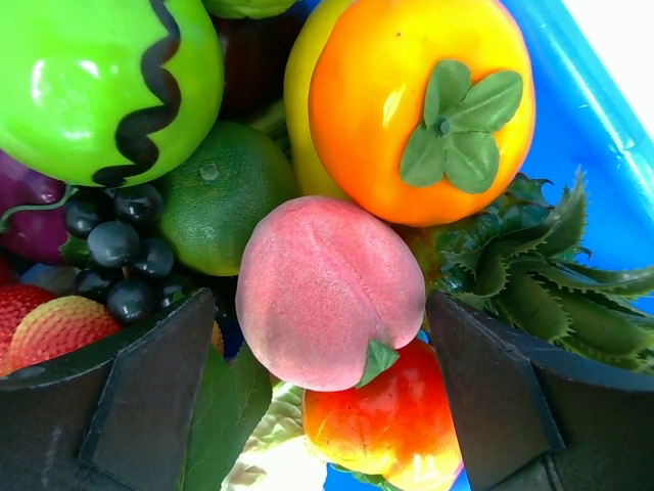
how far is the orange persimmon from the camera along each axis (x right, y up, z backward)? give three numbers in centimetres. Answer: (2.7, 4.4, -11.9)
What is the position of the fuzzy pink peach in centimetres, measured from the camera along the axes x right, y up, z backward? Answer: (0.1, -1.4, -13.5)
